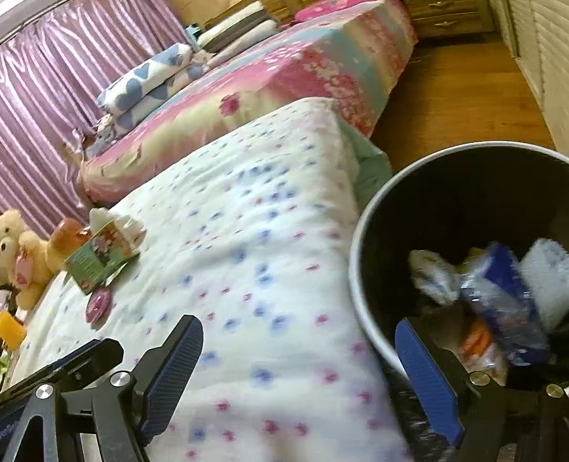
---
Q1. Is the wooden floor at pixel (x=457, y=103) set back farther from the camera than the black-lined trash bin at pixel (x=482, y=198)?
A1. Yep.

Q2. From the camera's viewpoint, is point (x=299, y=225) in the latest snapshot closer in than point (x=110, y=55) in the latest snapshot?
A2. Yep.

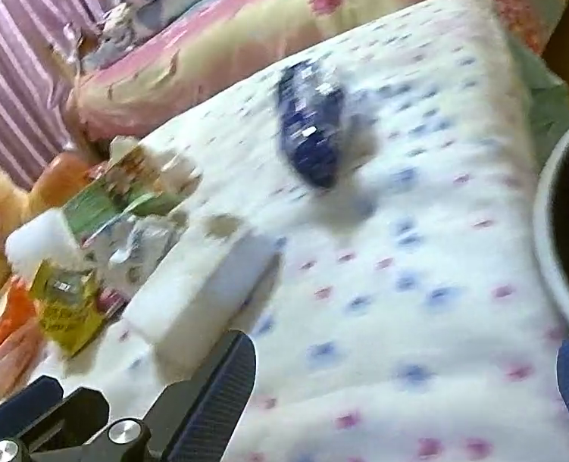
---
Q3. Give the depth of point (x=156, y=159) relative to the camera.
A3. About 0.359 meters from the camera.

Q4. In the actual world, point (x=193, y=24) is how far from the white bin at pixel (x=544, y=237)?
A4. approx 1.155 meters

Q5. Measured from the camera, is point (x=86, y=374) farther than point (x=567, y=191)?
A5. Yep.

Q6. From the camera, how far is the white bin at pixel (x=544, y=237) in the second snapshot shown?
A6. Its depth is about 0.157 meters.

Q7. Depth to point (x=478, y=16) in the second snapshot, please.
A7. That's 0.310 meters.

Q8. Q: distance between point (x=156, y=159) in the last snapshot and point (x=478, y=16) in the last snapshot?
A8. ~0.275 meters

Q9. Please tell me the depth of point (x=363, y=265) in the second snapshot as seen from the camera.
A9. Point (x=363, y=265) in the second snapshot sits about 0.189 meters away.

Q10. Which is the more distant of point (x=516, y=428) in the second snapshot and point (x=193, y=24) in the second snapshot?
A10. The farther one is point (x=193, y=24) in the second snapshot.

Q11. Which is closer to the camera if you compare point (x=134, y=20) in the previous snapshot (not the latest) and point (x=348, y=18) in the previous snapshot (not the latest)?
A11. I'd say point (x=348, y=18) in the previous snapshot (not the latest).

